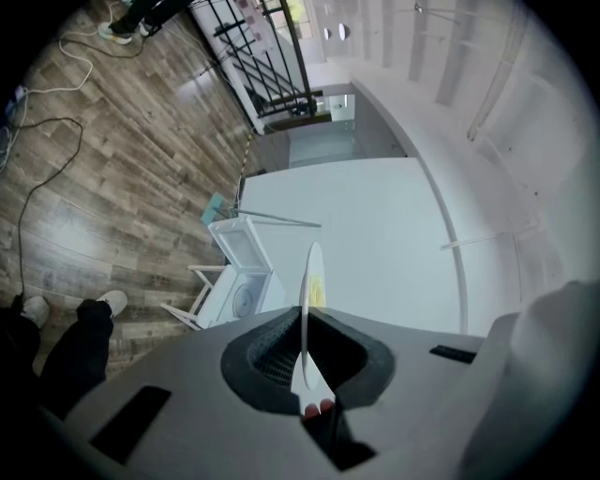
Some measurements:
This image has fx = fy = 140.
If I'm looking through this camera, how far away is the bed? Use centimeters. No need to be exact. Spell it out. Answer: no bed in this image
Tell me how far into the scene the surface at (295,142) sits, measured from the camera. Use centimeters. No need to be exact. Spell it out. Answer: four hundred thirty-two centimetres
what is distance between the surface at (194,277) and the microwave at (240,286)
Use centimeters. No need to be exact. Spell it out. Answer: forty-seven centimetres
